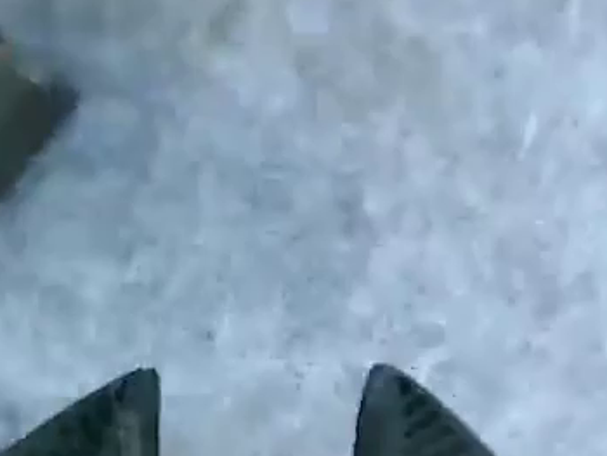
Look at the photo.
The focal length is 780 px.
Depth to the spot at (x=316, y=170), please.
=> Seen from the camera, the spot at (x=316, y=170) lies at a depth of 5 inches.
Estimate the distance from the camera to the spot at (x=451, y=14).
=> Measured from the camera, the spot at (x=451, y=14) is 5 inches away.
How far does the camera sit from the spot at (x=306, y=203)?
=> From the lens, the spot at (x=306, y=203) is about 6 inches away.
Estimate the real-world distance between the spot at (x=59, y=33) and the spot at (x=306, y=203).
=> The actual distance between the spot at (x=59, y=33) and the spot at (x=306, y=203) is close to 2 inches.
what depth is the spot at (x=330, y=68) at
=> The spot at (x=330, y=68) sits 5 inches from the camera.
